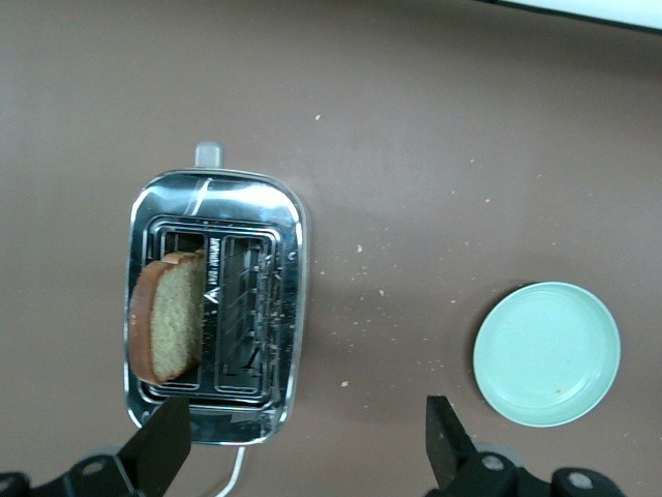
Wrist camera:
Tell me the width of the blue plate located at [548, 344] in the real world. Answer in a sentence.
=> That'd be about 19.8 cm.
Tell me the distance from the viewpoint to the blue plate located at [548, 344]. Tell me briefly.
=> Close to 54.5 cm.
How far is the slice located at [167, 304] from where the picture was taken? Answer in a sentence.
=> The depth is 32.1 cm.
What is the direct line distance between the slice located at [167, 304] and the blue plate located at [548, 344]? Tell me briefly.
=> Close to 49.0 cm.
